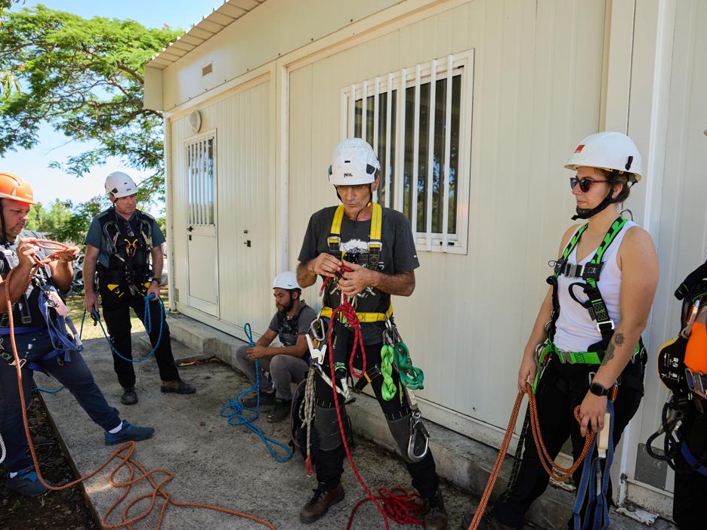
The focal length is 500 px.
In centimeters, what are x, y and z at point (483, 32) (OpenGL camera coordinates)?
(93, 164, -348)

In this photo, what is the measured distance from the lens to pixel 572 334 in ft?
7.35

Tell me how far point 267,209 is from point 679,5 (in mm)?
4664

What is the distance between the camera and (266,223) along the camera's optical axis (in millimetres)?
6207

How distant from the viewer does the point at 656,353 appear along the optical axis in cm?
257

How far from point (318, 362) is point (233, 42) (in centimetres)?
538

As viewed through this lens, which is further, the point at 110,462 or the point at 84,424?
the point at 84,424

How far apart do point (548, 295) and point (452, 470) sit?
1661 millimetres

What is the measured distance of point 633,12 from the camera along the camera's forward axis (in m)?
2.53

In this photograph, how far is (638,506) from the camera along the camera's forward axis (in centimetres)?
265

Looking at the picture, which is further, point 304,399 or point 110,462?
point 110,462

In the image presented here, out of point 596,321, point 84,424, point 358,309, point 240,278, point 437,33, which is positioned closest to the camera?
point 596,321

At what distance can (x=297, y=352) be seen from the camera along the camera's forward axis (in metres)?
4.42

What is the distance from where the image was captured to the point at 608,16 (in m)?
2.70

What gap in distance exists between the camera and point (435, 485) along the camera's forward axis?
2.88m

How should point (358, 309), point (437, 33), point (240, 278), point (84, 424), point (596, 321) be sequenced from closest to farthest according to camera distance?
point (596, 321), point (358, 309), point (437, 33), point (84, 424), point (240, 278)

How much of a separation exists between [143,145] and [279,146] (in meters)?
11.1

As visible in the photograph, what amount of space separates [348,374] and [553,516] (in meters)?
1.47

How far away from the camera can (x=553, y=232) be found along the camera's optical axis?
302 cm

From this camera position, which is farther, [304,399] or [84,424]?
[84,424]

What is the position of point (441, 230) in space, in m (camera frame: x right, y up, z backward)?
(0.70, 0.27, -3.89)

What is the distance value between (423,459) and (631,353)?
138 cm

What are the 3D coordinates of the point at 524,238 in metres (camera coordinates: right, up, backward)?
(1.14, 0.18, -3.20)
